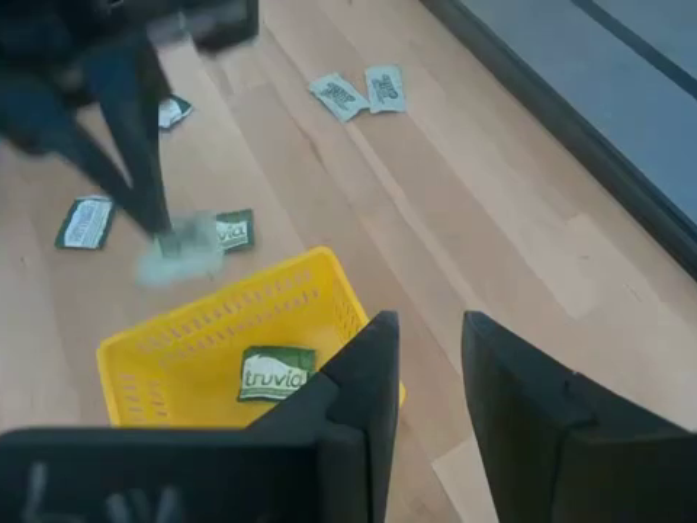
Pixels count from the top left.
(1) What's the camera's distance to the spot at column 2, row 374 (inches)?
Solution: 13.5 in.
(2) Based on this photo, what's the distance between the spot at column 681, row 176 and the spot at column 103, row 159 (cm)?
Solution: 153.2 cm.
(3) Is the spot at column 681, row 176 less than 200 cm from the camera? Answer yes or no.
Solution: Yes.
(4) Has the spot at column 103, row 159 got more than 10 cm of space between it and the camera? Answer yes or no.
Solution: Yes.
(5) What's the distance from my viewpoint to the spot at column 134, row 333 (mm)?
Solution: 287 mm.
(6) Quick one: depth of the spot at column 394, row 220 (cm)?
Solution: 37.9 cm.
